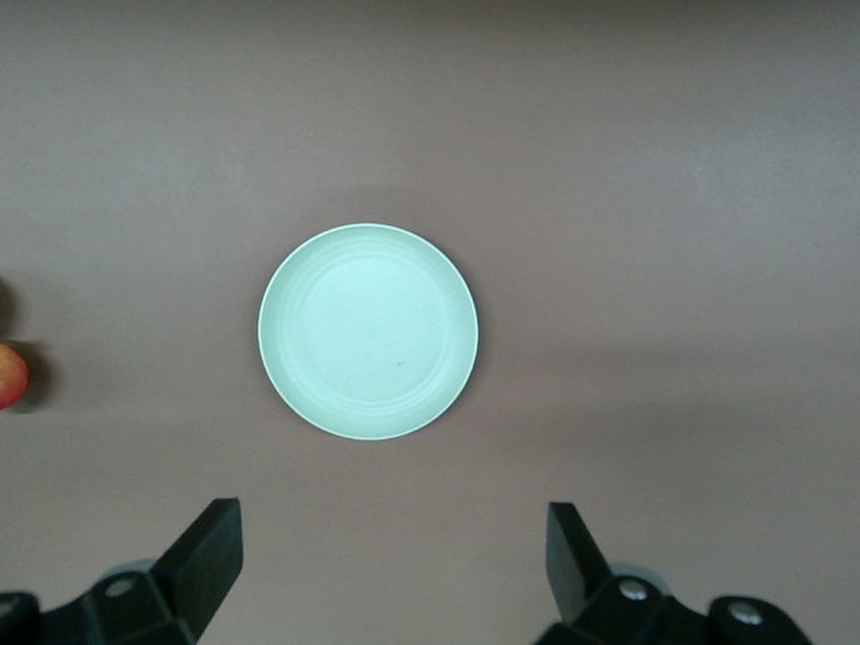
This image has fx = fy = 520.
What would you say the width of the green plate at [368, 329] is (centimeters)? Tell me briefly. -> Edge to edge, the green plate at [368, 329] spans 22.7 cm.
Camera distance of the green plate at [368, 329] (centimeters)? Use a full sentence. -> From where the picture was taken, the green plate at [368, 329] is about 55.8 cm away.
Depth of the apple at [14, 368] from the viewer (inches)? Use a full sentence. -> In this image, the depth of the apple at [14, 368] is roughly 20.8 in.
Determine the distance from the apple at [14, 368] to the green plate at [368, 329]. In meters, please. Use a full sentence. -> The actual distance between the apple at [14, 368] and the green plate at [368, 329] is close to 0.364 m.
